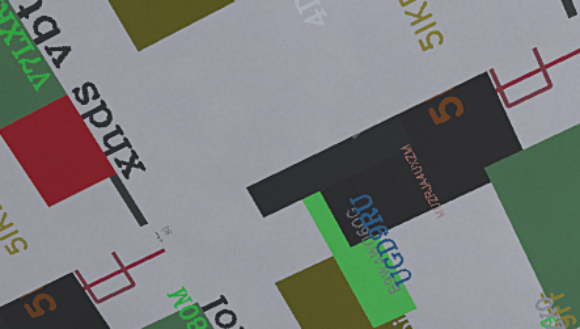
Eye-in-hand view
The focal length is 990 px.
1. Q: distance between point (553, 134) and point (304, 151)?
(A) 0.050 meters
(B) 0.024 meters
(A) 0.050 meters
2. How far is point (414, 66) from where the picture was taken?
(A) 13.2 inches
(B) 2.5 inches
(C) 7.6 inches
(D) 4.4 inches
(C) 7.6 inches
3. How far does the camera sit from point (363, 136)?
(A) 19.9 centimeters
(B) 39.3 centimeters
(A) 19.9 centimeters
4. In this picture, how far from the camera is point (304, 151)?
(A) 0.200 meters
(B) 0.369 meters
(A) 0.200 meters
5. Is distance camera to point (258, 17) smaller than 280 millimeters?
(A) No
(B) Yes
(B) Yes
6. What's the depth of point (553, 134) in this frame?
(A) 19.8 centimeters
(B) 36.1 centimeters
(A) 19.8 centimeters
